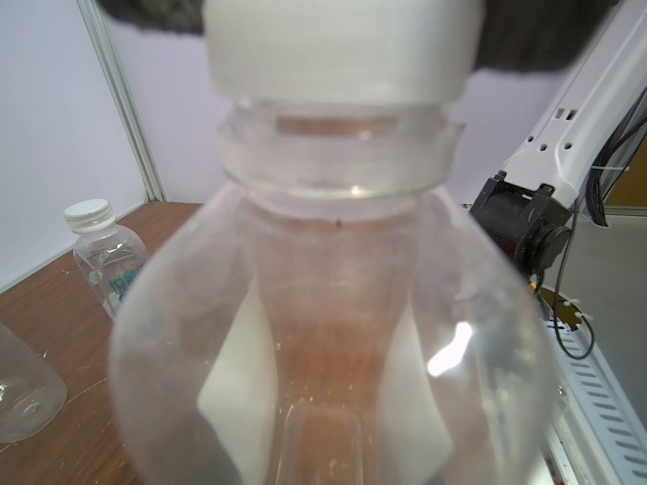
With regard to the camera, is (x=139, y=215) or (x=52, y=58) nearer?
(x=52, y=58)

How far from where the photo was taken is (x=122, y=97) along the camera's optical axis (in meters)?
0.582

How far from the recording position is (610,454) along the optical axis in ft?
0.772

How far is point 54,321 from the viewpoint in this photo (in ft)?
1.154

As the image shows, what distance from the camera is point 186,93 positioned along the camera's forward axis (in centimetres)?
57.4

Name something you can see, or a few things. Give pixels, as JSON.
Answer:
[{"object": "bottle", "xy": [330, 319]}, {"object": "cap", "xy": [339, 51]}]

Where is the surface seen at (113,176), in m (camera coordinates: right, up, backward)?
(-0.474, 0.137, -0.595)

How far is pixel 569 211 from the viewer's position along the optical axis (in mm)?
277

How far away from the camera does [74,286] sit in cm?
41.3

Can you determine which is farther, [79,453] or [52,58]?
[52,58]

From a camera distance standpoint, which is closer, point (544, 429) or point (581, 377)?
point (544, 429)

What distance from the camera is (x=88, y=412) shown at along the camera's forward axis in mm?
251

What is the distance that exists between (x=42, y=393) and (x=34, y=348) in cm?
11.1

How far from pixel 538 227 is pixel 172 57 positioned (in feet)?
2.161

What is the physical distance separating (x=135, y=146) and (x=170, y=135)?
9.2 centimetres

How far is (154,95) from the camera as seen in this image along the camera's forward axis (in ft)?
1.922

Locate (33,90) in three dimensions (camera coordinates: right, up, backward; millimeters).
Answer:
(-490, 240, -448)

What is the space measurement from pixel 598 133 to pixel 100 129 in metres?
0.781
